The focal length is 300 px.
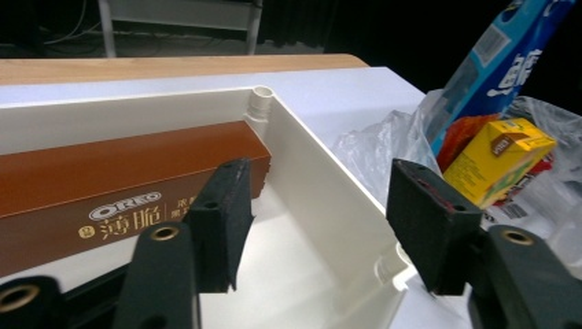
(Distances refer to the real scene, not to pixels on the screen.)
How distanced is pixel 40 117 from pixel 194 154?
92 millimetres

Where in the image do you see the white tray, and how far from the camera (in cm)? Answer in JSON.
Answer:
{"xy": [323, 170], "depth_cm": 22.1}

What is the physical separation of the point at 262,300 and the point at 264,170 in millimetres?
98

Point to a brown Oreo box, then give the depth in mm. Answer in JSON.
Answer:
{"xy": [103, 199], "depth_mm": 175}

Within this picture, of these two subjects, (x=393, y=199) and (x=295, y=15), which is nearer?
(x=393, y=199)

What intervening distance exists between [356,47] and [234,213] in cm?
146.8

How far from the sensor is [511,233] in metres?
0.07

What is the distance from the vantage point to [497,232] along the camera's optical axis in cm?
6.7

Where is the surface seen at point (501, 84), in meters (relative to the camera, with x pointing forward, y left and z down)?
(0.257, -0.183, -0.070)

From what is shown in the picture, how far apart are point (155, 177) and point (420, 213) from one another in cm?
16.4

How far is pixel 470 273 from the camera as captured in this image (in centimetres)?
7.2

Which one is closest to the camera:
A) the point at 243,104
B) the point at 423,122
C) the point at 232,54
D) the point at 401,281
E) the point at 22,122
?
the point at 401,281

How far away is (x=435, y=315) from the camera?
232 millimetres

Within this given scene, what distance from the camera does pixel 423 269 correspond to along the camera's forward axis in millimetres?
81

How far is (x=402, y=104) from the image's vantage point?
0.51 meters

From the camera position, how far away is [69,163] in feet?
0.59

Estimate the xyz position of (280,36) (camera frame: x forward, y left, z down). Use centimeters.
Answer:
(231.8, 8.4, -100.5)

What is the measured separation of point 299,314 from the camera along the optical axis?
20.5cm

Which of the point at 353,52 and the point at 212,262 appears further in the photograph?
the point at 353,52
